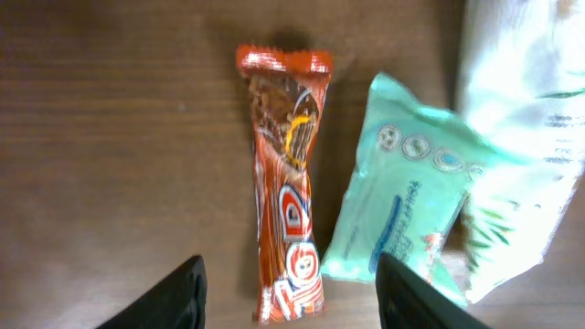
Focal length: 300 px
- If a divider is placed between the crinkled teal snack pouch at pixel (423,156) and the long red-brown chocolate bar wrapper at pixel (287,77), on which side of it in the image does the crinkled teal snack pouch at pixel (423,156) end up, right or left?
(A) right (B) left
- (A)
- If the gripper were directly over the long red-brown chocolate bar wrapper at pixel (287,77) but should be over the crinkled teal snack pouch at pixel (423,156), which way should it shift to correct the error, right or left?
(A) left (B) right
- (B)
